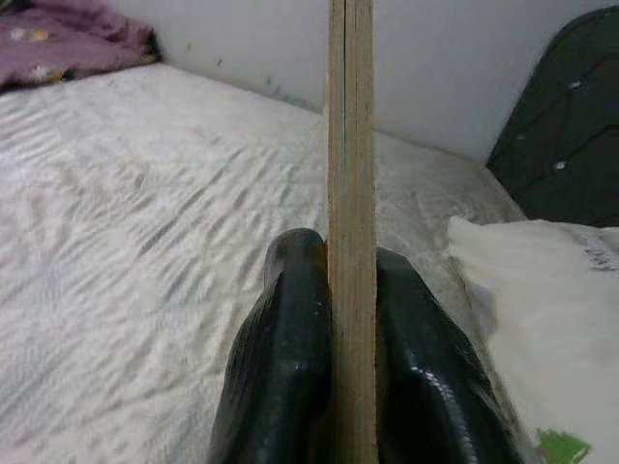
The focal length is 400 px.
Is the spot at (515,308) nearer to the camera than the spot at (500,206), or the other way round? the spot at (515,308)
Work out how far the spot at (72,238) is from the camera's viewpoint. 52.7 cm
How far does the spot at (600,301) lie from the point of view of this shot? 47.4 cm
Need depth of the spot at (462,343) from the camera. 6.3 cm
